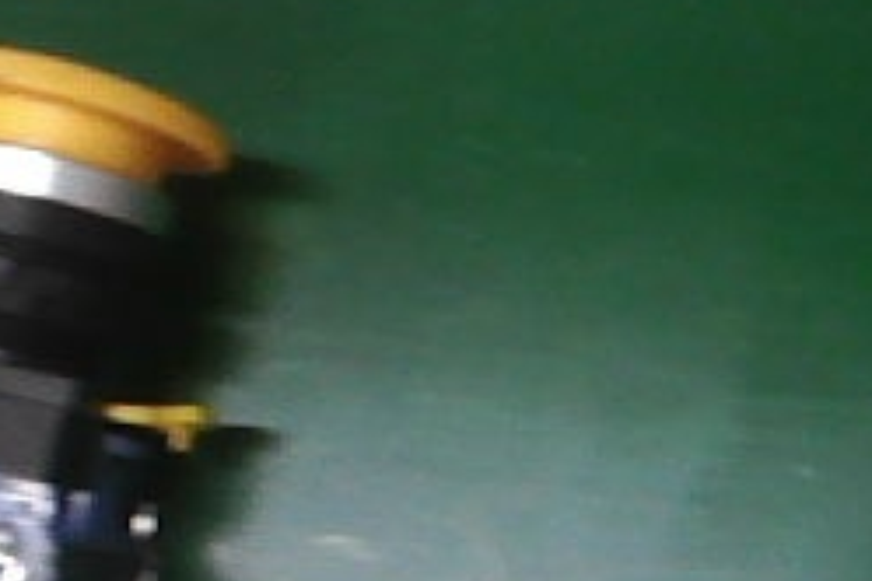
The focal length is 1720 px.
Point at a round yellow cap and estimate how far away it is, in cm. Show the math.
Pixel: (64, 106)
Endpoints: (64, 154), (85, 69)
Size in pixels = sqrt((85 - 64)^2 + (154 - 69)^2) = 88 px
Physical size: about 1.1 cm
Distance = focal length * physical size / size in pixels = 1720 * 1.1 / 88 = 21.5 cm
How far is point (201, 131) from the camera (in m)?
0.235
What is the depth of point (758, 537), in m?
0.229
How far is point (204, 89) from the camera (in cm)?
25.4
